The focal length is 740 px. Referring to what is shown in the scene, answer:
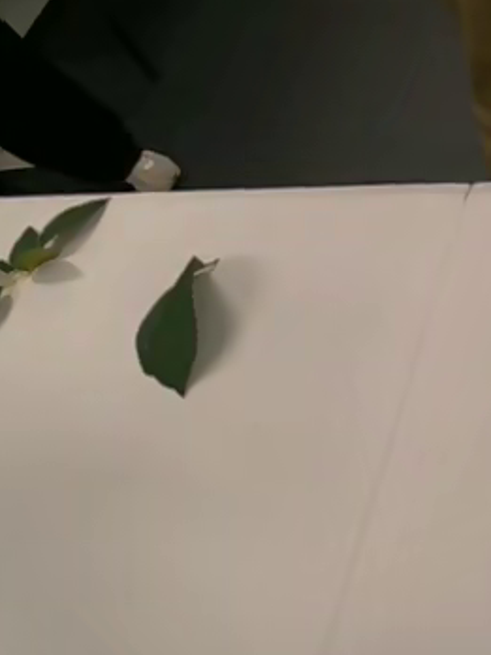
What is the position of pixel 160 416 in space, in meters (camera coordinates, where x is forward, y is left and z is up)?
(0.512, 0.058, -0.062)

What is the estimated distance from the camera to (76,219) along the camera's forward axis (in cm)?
67.7

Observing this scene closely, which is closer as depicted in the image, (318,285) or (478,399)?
(478,399)

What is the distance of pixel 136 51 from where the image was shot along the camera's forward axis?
7.429 feet

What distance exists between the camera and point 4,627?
47.8cm

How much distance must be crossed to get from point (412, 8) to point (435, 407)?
171.8 centimetres

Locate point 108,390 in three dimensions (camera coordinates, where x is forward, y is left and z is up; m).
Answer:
(0.549, 0.101, -0.047)

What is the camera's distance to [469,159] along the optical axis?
153.1cm

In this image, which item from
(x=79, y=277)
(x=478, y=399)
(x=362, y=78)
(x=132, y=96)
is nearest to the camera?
(x=478, y=399)

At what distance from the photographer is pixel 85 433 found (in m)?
0.537

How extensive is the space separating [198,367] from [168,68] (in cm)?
193.6

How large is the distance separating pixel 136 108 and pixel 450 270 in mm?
1925

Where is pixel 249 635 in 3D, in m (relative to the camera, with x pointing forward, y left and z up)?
(0.399, -0.002, -0.169)

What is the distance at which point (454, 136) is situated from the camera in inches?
62.35

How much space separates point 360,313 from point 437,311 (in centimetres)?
5.1

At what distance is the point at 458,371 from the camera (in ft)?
1.394

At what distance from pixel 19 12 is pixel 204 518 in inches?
105.43

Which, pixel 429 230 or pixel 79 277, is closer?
pixel 429 230

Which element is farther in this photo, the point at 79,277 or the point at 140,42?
the point at 140,42

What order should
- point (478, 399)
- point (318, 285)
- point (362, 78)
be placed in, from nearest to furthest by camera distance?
point (478, 399), point (318, 285), point (362, 78)

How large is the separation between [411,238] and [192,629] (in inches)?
11.11

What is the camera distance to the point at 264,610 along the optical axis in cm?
40.2

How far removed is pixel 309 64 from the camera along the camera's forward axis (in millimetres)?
1954
